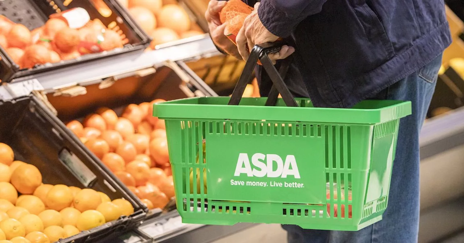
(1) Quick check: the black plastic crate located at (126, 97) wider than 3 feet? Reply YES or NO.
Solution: NO.
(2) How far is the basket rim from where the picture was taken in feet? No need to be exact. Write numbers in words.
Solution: Four feet.
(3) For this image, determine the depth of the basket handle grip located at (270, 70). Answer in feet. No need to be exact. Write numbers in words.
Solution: Four feet.
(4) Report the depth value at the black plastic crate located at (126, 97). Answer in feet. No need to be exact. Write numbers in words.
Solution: Seven feet.
